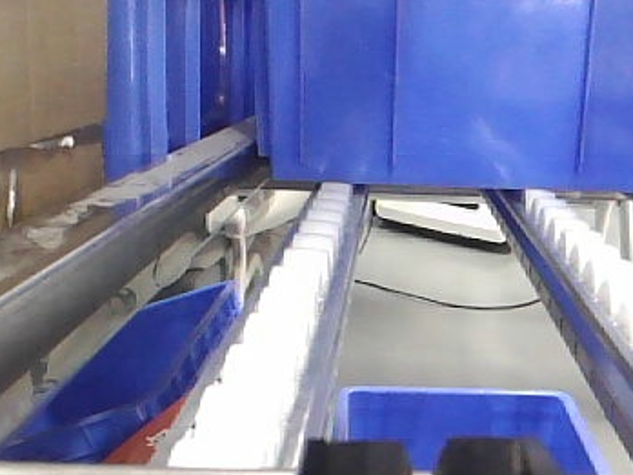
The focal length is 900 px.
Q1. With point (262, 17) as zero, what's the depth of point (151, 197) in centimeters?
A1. -12.2 centimeters

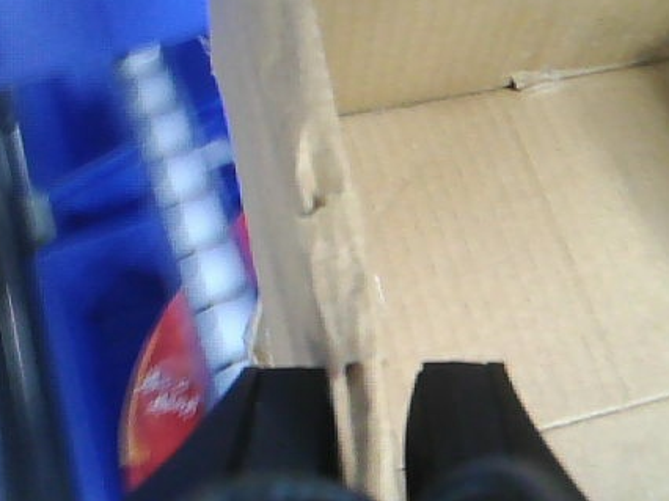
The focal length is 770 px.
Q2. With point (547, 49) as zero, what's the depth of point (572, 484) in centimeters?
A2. -24.2 centimeters

